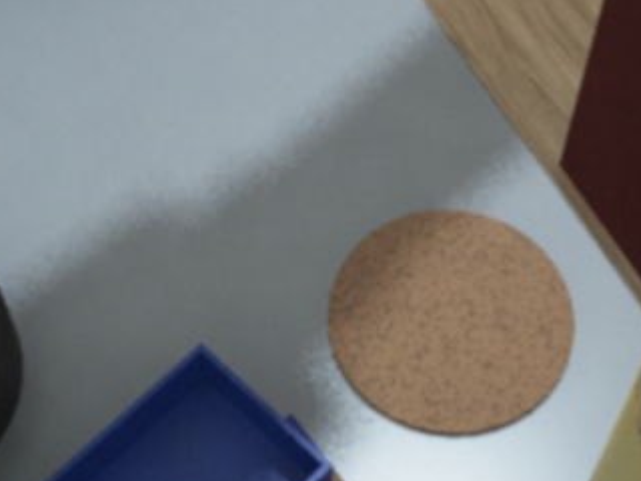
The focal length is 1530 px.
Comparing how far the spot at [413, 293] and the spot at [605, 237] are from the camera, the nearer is the spot at [413, 293].
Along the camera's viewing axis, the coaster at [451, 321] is 63 cm out.
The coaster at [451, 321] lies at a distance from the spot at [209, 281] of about 10 cm.
